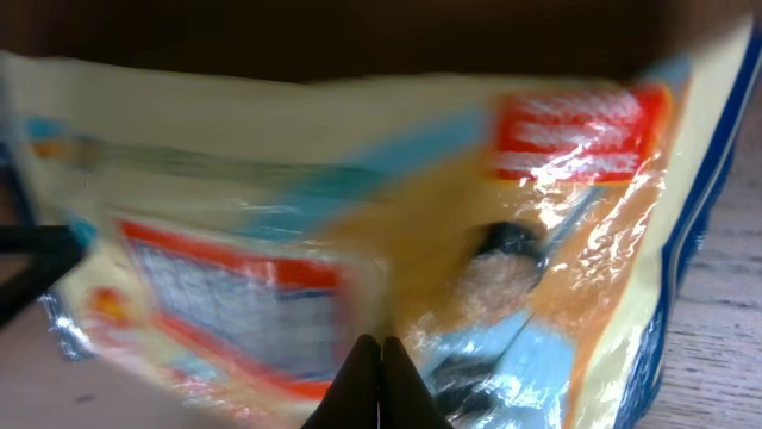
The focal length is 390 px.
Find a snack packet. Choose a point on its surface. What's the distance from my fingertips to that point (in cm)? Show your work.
Where the fingertips would meet: at (376, 355), depth ≈ 9.5 cm
Snack packet: at (458, 213), depth ≈ 10.6 cm
Forward = object depth - fingertip depth = 10.6 - 9.5 = 1.1 cm
Right of the fingertips ≈ 2.2 cm
Down from the fingertips ≈ -3.5 cm
Straight-line distance = √(forward² + right² + down²) = √(1.1² + 2.2² + (-3.5)²) = 4.3 cm
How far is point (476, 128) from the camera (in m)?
0.100
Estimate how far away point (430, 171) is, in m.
0.105
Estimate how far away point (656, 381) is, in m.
0.115
